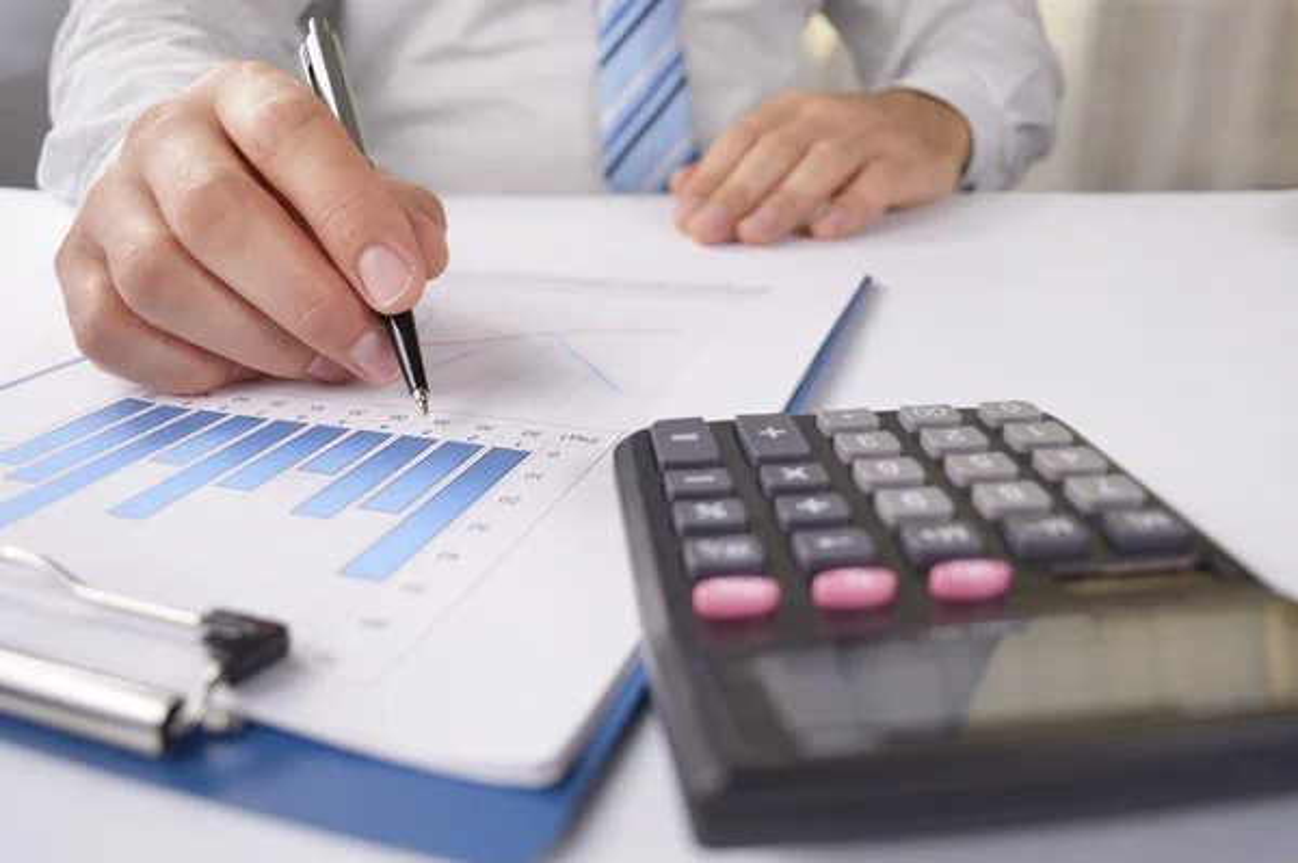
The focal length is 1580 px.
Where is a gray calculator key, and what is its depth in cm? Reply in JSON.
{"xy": [1145, 530], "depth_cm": 31.1}
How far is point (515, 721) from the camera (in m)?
0.289
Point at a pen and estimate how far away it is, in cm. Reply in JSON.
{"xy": [342, 109], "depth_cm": 46.0}
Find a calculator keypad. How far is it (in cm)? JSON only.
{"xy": [896, 507], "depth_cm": 32.1}
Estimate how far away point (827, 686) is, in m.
0.280
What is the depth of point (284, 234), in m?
0.419
